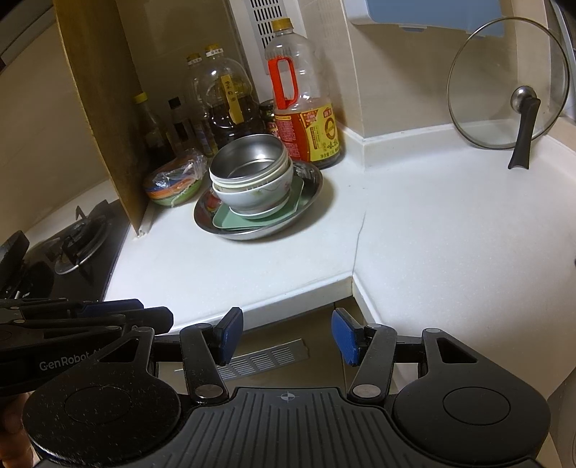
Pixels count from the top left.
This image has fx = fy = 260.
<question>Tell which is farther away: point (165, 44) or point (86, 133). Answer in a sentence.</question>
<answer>Comparing point (165, 44) with point (86, 133), the object at greater depth is point (86, 133).</answer>
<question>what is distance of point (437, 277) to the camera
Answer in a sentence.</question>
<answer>From the look of it, point (437, 277) is 27.2 cm from the camera.</answer>
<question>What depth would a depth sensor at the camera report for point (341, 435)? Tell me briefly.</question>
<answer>The depth of point (341, 435) is 4.2 cm.</answer>
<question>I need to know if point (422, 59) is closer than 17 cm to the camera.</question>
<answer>Nope.</answer>
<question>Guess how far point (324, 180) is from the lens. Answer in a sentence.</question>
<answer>Seen from the camera, point (324, 180) lies at a depth of 47.4 cm.</answer>
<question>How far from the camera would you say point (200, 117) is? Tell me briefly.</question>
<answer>The camera's distance to point (200, 117) comes out to 56.9 cm.</answer>
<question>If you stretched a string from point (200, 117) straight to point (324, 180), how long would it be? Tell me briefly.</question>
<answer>Going straight from point (200, 117) to point (324, 180) covers 34.7 cm.</answer>
